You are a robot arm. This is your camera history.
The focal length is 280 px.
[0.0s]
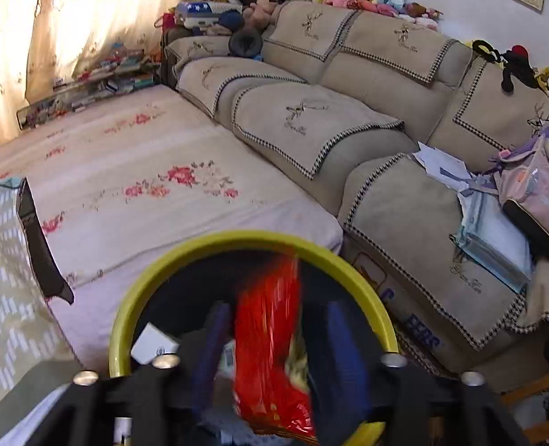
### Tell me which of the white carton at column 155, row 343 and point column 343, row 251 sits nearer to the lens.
The white carton at column 155, row 343.

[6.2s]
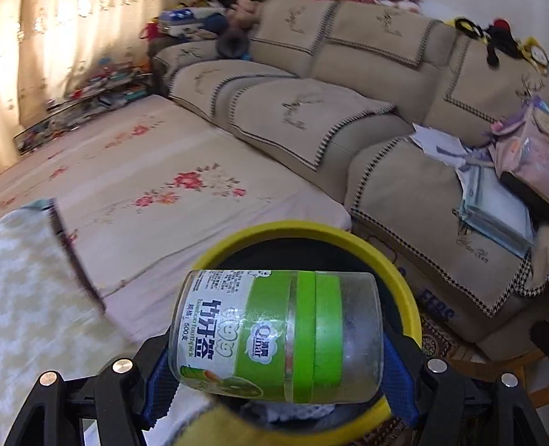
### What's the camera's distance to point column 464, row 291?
667 millimetres.

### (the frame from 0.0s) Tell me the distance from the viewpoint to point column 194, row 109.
1573 millimetres.

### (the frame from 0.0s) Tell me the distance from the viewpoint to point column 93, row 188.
980 millimetres.

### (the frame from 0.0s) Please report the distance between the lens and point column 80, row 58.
1615 millimetres.

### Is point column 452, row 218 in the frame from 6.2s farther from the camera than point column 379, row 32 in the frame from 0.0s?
No.

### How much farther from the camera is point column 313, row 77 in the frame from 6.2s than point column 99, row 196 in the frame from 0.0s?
500 millimetres.

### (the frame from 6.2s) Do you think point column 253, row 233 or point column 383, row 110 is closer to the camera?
Point column 253, row 233.

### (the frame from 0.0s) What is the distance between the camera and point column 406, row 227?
720 millimetres.

